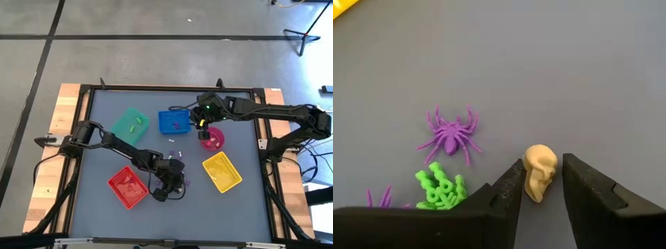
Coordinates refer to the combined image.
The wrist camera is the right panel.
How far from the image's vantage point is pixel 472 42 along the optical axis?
0.452 ft

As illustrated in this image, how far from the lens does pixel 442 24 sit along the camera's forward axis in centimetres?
14.4

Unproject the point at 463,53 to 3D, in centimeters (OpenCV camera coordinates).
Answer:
(-2.1, -4.2, 13.4)

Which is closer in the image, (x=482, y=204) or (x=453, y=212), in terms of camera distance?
(x=453, y=212)

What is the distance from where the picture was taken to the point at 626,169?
10.6 cm

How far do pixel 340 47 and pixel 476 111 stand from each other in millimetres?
91

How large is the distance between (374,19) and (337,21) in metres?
0.02

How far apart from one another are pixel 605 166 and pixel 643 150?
23 mm

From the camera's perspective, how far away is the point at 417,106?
0.12 m

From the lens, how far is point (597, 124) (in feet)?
0.38

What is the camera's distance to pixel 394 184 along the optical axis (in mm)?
104

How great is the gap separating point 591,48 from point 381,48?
0.13m

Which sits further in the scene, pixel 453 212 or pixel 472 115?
pixel 472 115

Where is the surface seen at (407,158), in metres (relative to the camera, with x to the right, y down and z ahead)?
(-0.043, 0.016, 0.109)

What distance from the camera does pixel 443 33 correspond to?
14.0 centimetres

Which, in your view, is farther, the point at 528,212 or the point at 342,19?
the point at 342,19

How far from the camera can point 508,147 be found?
0.364 ft
